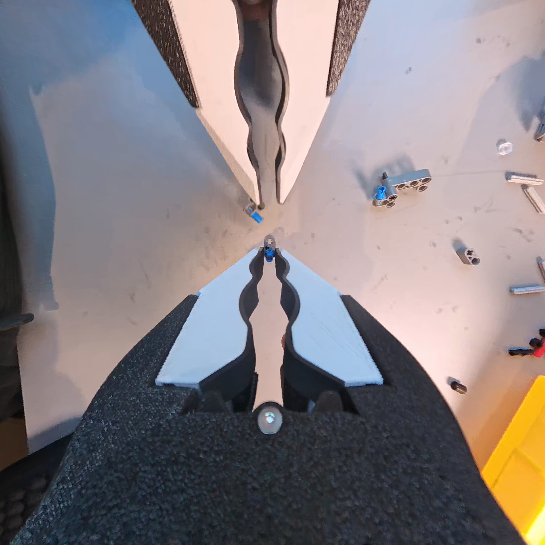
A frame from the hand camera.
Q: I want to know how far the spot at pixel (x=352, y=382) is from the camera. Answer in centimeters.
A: 6.3
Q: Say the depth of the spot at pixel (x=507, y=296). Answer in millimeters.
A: 184
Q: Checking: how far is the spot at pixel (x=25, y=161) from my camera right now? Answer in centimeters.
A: 18.0
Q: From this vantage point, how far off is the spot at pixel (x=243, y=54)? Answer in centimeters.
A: 16.7
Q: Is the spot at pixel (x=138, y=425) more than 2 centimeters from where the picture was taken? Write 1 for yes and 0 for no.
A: 1
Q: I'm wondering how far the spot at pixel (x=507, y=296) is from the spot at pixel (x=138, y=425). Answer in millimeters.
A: 257
